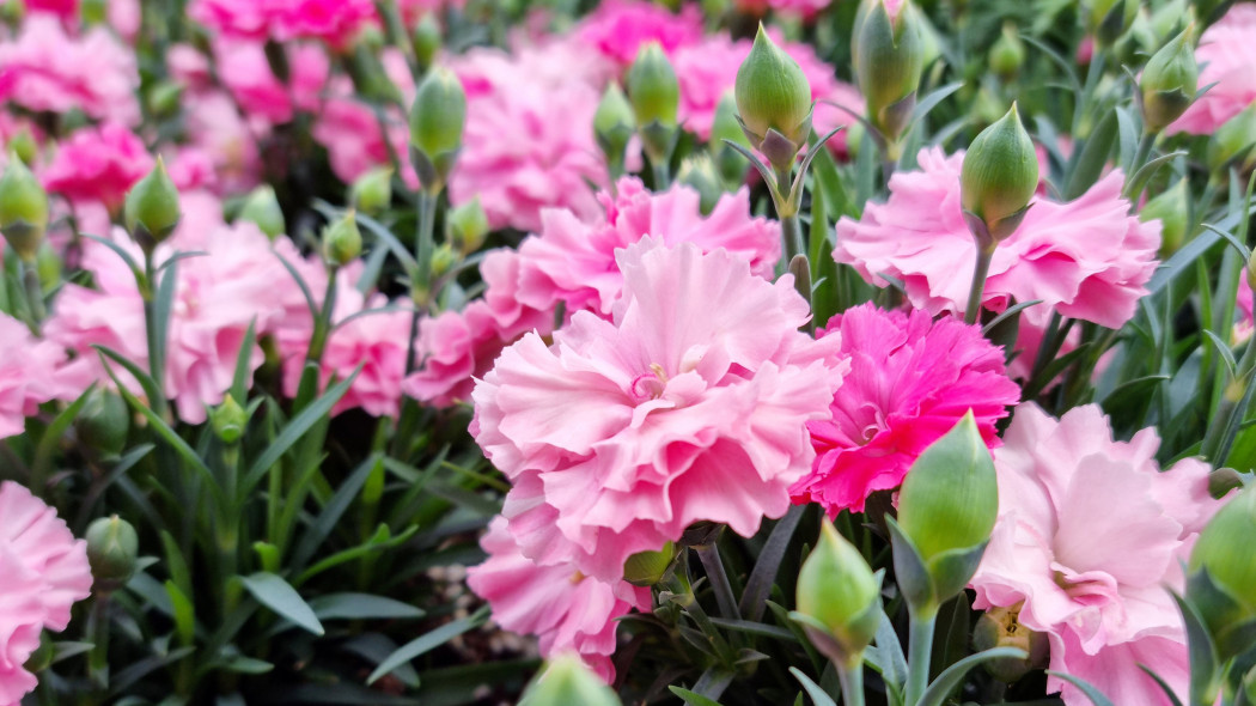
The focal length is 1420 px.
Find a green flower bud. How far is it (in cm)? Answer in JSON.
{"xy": [999, 180], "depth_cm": 20.3}
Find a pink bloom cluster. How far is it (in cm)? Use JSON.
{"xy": [1022, 267], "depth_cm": 21.6}
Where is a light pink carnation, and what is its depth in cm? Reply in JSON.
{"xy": [656, 409], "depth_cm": 19.1}
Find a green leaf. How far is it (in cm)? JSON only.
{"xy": [282, 600], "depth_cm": 25.4}
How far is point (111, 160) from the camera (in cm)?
34.8
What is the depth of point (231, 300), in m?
0.289
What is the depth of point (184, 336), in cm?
28.0
